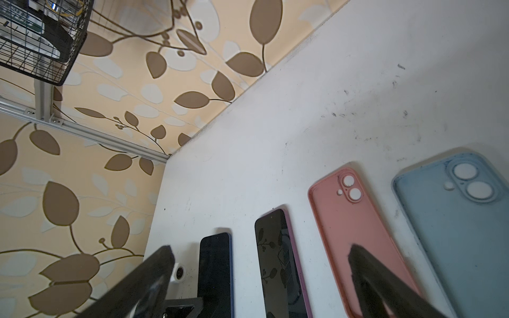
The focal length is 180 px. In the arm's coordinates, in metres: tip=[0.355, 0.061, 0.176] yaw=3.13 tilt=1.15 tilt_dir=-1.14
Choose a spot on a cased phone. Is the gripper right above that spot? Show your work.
Cased phone: pixel (216, 264)
Where the gripper would land: (362, 261)
Offset right in the picture ≈ -0.277 m
Offset up in the picture ≈ -0.006 m
Picture right, in the arm's axes = (cos(yaw), sin(yaw)) = (cos(3.13), sin(3.13)) = (-1.000, 0.012)
Picture up, in the arm's axes = (-sin(yaw), cos(yaw)) = (-0.012, -1.000)
Move = offset right · picture right + offset up · picture up = -0.277 · (-1.000, 0.012) + (-0.006) · (-0.012, -1.000) = (0.277, 0.003) m
Goal = tip + move = (0.355, 0.061) + (0.277, 0.003) = (0.632, 0.064) m
Length of the move = √(0.277² + 0.003²) = 0.277 m
Lined up (within 0.02 m)? 0.277 ≥ 0.02, so no
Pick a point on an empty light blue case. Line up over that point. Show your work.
Empty light blue case: pixel (463, 234)
Where the gripper would land: (362, 261)
Offset right in the picture ≈ 0.087 m
Offset up in the picture ≈ 0.019 m
Picture right, in the arm's axes = (cos(yaw), sin(yaw)) = (cos(3.13), sin(3.13)) = (-1.000, 0.012)
Picture up, in the arm's axes = (-sin(yaw), cos(yaw)) = (-0.012, -1.000)
Move = offset right · picture right + offset up · picture up = 0.087 · (-1.000, 0.012) + 0.019 · (-0.012, -1.000) = (-0.087, -0.018) m
Goal = tip + move = (0.355, 0.061) + (-0.087, -0.018) = (0.268, 0.043) m
Length of the move = √((-0.087)² + (-0.018)²) = 0.089 m
Lined up before the move (within 0.02 m)? 0.089 ≥ 0.02, so no
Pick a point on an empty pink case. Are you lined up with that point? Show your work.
Empty pink case: pixel (355, 228)
Where the gripper would land: (362, 261)
Offset right in the picture ≈ 0.002 m
Offset up in the picture ≈ 0.032 m
Picture right, in the arm's axes = (cos(yaw), sin(yaw)) = (cos(3.13), sin(3.13)) = (-1.000, 0.012)
Picture up, in the arm's axes = (-sin(yaw), cos(yaw)) = (-0.012, -1.000)
Move = offset right · picture right + offset up · picture up = 0.002 · (-1.000, 0.012) + 0.032 · (-0.012, -1.000) = (-0.002, -0.032) m
Goal = tip + move = (0.355, 0.061) + (-0.002, -0.032) = (0.353, 0.029) m
Length of the move = √((-0.002)² + (-0.032)²) = 0.032 m
Lined up (within 0.02 m)? 0.032 ≥ 0.02, so no
